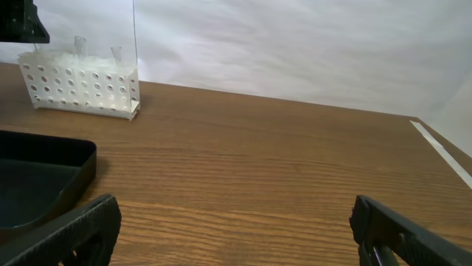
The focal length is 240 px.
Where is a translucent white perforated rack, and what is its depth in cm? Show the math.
Pixel: (76, 86)
Endpoints: (75, 111), (81, 62)
Apparent span = sqrt((81 - 75)^2 + (111 - 62)^2) = 49 px
Real span ≈ 9.0 cm
Distance from the camera = focal length * real span / apparent span = 240 * 9.0 / 49 = 44.1 cm
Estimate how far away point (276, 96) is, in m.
0.646
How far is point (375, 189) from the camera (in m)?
0.390
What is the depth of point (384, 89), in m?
0.639
